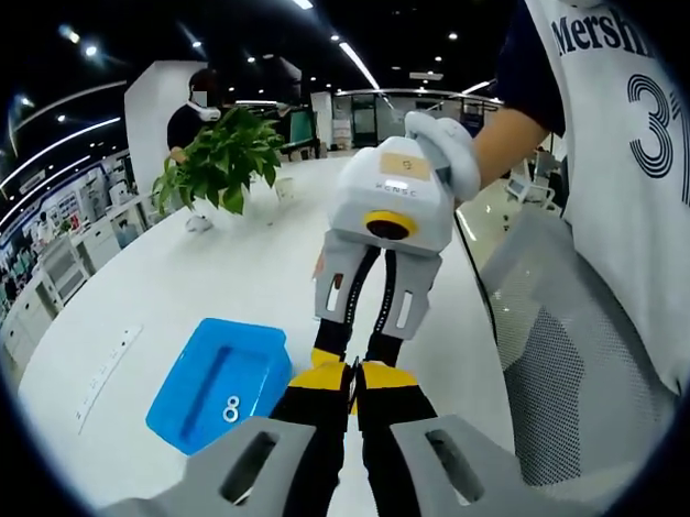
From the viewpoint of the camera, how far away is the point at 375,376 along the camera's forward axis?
93 millimetres

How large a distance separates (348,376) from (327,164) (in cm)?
143.3

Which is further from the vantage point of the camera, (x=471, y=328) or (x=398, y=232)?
(x=471, y=328)

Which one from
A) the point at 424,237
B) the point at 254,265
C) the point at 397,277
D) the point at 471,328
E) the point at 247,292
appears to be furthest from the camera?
the point at 254,265

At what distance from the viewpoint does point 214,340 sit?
25.9 centimetres

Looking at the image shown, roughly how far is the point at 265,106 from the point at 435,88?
4290 millimetres

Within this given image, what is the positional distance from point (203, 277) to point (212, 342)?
0.223 meters

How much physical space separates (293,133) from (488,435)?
1.864 meters

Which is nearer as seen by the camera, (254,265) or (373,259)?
(373,259)

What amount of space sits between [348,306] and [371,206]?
0.078m

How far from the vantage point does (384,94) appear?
509.8 centimetres

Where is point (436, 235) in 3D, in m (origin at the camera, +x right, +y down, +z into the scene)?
(0.049, -0.012, 0.117)

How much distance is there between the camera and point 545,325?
22.2cm

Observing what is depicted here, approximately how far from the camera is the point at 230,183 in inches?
19.90

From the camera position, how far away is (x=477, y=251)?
179.2 centimetres

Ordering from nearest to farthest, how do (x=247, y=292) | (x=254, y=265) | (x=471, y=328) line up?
(x=471, y=328) < (x=247, y=292) < (x=254, y=265)

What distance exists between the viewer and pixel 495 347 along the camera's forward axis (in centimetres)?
23.8

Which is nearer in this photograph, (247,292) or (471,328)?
(471,328)

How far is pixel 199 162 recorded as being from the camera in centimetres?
44.7

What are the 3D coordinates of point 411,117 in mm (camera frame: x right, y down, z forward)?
(39, -85, 117)

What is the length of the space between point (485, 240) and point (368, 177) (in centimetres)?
224.4

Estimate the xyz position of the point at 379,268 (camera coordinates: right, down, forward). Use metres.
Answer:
(0.060, 0.018, 0.408)

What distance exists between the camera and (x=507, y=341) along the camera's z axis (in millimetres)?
283
